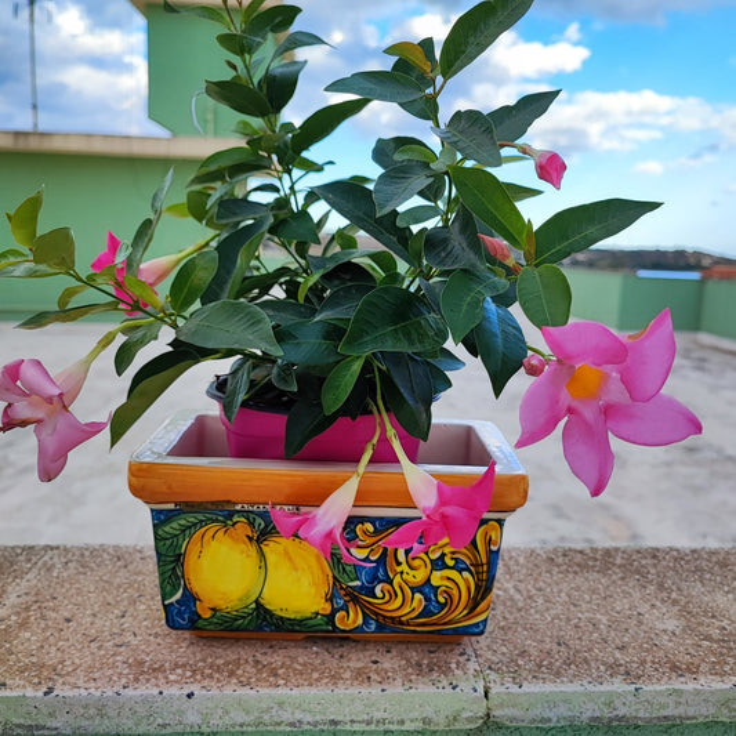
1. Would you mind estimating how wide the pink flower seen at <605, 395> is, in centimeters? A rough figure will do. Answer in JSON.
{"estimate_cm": 10}
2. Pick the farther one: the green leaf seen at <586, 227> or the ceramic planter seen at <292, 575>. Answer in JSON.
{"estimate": "ceramic planter"}
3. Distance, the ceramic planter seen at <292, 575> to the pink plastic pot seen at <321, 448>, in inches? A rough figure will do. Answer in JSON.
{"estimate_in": 3}
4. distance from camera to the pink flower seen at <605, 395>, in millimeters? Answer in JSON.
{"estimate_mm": 564}
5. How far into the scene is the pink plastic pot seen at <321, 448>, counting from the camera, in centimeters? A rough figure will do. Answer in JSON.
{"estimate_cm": 73}
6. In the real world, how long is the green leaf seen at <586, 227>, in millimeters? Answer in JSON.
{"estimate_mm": 70}
